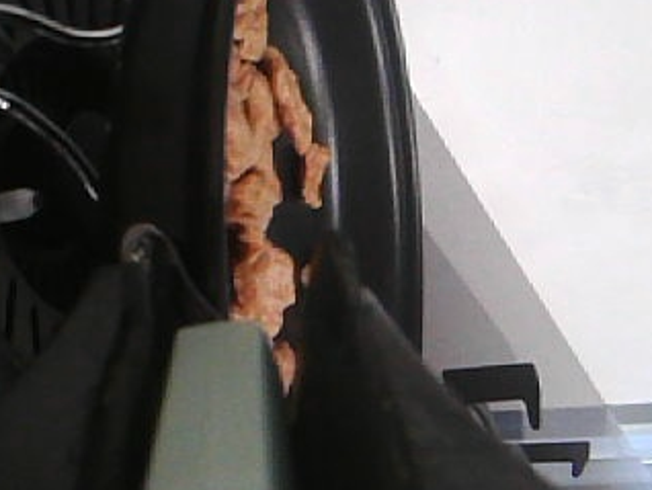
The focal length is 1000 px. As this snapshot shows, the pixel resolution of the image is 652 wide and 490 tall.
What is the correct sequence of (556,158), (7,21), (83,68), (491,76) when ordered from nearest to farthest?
1. (7,21)
2. (83,68)
3. (491,76)
4. (556,158)

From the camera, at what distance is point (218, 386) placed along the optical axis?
0.101 m

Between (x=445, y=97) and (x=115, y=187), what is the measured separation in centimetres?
52.3

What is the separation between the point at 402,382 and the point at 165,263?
0.057m

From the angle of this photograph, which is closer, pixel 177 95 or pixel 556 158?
pixel 177 95

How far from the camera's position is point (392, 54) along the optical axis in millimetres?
298

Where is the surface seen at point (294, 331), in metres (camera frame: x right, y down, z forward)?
(-0.008, 0.022, 0.264)

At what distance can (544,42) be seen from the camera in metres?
0.618

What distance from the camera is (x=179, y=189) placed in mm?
170

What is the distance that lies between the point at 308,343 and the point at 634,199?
2.355ft

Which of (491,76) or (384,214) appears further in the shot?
(491,76)

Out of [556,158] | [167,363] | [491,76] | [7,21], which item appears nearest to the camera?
[167,363]

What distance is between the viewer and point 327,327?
0.360 feet

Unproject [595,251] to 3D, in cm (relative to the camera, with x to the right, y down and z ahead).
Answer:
(22.5, 0.3, 87.5)

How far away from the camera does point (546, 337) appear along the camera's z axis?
0.962m

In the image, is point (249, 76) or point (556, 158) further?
point (556, 158)

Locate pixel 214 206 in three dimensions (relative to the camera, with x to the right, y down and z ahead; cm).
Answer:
(-1.9, -0.6, 16.9)

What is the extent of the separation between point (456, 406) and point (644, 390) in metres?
1.148

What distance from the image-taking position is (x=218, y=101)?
174mm

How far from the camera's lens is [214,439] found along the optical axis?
0.093m

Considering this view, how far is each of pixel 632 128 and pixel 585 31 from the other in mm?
116

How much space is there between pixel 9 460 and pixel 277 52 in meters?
0.223

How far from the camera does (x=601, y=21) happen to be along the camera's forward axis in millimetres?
597
